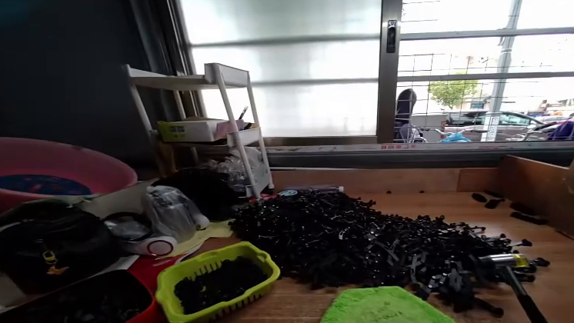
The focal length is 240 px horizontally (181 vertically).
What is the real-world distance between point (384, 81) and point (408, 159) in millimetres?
378

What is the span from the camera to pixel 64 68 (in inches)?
40.16

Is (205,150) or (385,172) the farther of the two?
(205,150)

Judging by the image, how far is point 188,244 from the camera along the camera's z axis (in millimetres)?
654

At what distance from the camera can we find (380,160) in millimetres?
899

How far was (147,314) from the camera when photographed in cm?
37.4

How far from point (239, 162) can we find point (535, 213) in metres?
0.977

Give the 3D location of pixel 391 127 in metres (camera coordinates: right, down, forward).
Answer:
(0.389, -0.170, 0.869)

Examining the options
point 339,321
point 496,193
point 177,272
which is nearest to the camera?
point 339,321

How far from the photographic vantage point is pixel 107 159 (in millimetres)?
927

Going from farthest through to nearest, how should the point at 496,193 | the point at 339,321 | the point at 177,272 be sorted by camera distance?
the point at 496,193 > the point at 177,272 > the point at 339,321

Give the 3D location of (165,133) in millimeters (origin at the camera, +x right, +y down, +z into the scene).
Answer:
(-343, -103, 800)

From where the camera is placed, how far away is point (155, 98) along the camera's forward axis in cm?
95.6

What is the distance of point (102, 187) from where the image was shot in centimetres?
89.7

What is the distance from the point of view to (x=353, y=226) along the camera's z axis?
1.742 ft

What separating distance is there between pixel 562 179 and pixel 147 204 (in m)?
1.076

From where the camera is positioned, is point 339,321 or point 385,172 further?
point 385,172

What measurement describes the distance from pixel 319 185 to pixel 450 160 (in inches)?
21.16

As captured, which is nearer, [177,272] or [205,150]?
[177,272]

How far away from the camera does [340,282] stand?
40.9 centimetres

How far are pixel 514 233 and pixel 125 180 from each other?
45.95 inches

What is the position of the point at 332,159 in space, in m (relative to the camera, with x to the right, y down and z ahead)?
(0.183, -0.013, 0.950)

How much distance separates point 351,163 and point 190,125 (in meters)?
0.564
